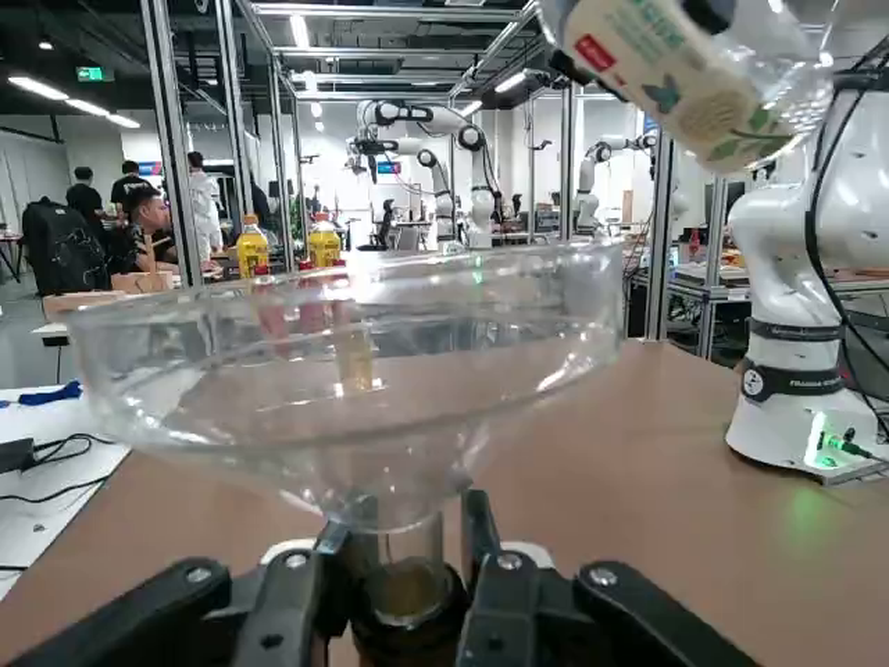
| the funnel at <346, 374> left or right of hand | Left |
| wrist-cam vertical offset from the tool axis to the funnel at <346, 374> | 49 millimeters up |
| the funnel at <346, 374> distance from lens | 114 millimeters |
